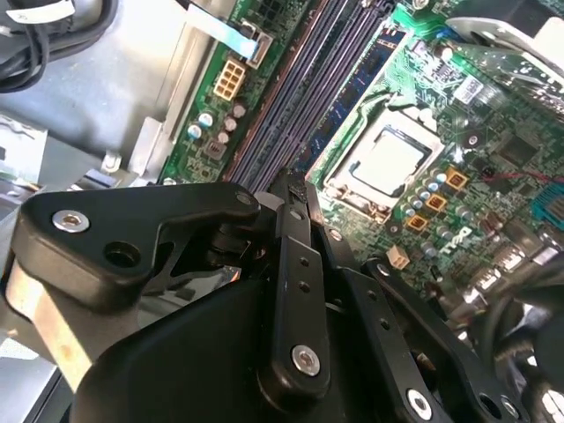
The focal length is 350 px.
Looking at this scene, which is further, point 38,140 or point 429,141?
point 429,141

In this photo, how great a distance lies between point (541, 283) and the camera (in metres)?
0.196

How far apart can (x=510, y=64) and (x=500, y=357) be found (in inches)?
6.21

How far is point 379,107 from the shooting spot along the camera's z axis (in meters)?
0.199

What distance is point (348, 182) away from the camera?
0.726 ft

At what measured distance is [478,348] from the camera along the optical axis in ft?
0.693

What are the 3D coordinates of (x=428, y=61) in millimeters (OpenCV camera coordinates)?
(80, -81, 187)

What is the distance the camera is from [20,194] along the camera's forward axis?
0.227 m

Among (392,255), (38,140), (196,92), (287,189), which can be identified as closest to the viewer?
(287,189)

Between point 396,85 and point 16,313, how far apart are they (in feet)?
0.634

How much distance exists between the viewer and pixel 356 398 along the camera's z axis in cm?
6.8

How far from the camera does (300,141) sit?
20.6 centimetres

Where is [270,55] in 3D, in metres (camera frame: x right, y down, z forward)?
(-0.006, -0.081, 0.181)

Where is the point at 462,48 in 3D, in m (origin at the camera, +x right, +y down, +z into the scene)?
(0.086, -0.077, 0.163)

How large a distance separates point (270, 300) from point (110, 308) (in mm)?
33

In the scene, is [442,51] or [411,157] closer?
[442,51]

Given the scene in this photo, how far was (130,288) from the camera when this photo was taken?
0.067 metres

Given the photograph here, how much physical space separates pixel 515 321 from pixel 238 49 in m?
0.212

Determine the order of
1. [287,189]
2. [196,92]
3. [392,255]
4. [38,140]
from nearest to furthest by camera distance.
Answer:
[287,189] < [38,140] < [196,92] < [392,255]

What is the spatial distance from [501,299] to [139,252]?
0.728 feet

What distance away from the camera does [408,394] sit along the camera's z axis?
0.065 metres

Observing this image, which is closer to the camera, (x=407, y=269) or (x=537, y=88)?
(x=537, y=88)

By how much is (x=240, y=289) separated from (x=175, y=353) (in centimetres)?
2.5
